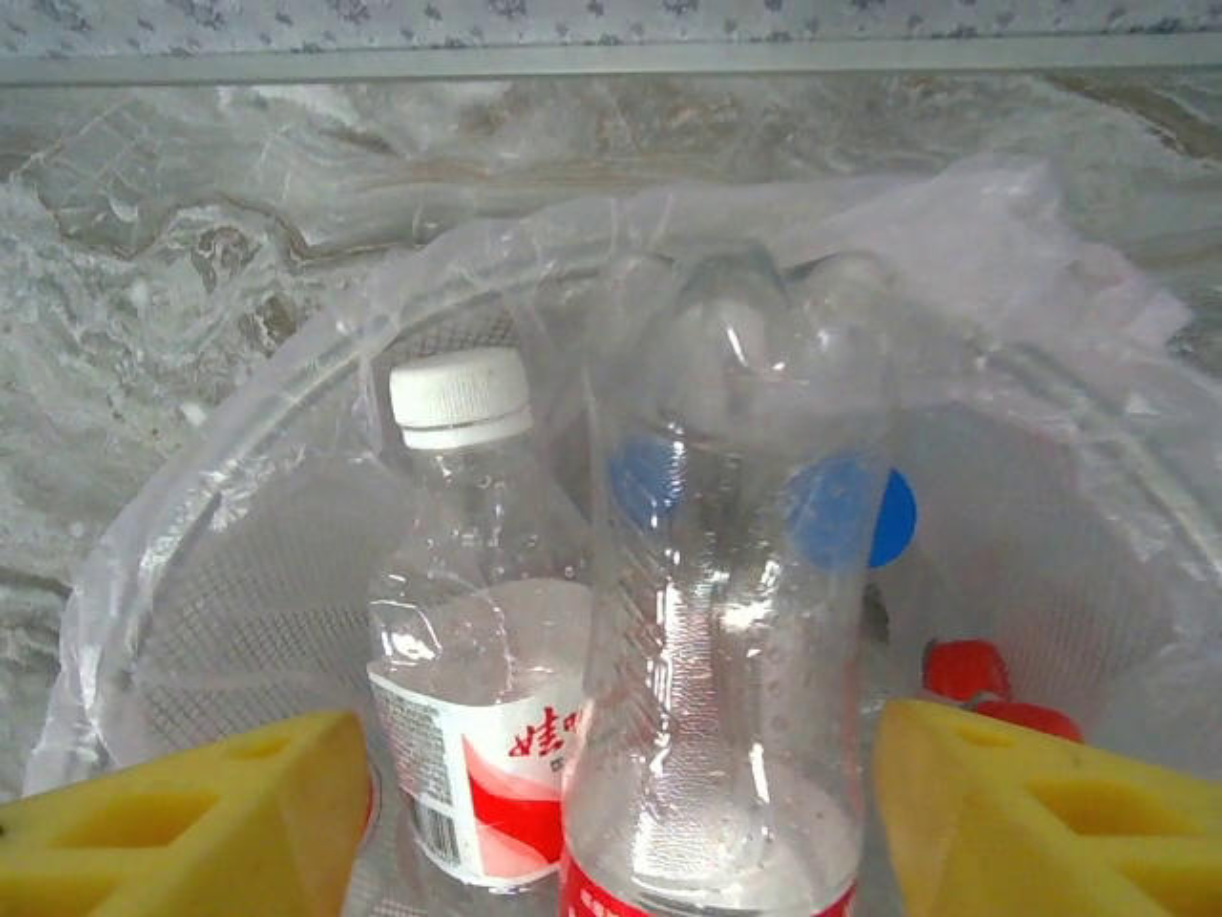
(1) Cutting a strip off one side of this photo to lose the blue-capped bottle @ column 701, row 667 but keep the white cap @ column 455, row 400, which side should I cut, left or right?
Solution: right
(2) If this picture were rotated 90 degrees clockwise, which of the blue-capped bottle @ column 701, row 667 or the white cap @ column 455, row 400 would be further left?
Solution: the blue-capped bottle
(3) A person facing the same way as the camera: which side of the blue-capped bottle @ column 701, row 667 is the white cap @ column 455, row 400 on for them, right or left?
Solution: left
